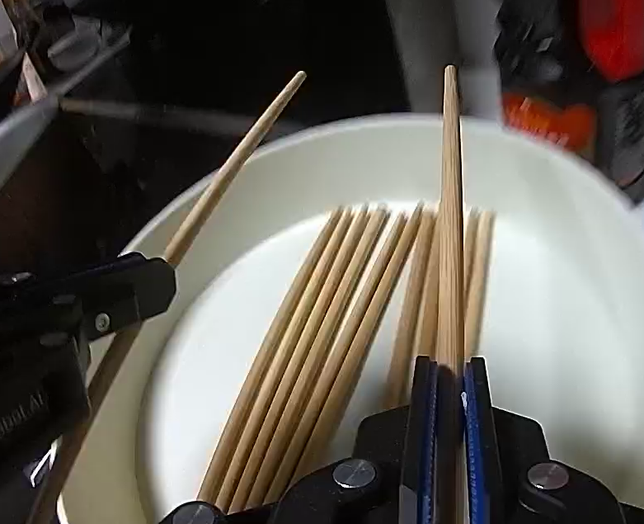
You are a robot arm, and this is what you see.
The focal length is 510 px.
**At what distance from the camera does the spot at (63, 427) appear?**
Approx. 9.6 cm

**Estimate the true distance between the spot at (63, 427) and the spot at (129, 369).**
Approx. 19.8 cm

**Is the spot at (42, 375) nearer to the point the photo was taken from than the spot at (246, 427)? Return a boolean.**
True

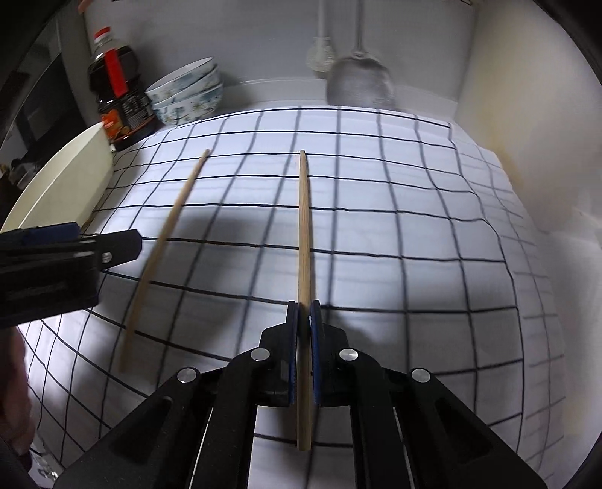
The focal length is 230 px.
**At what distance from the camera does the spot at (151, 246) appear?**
Approx. 16.1 cm

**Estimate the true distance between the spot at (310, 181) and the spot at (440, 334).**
Approx. 15.5 cm

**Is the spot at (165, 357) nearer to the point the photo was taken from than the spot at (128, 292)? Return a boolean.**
True

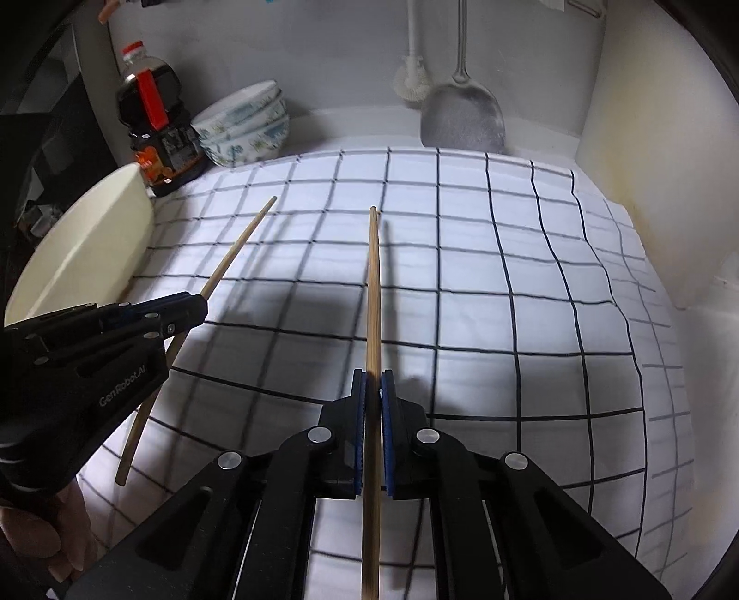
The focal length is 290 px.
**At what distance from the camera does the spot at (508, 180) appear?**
Approx. 22.1 cm

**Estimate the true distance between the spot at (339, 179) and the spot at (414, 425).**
Approx. 22.9 cm

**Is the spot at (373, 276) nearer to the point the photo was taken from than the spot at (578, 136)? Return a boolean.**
True

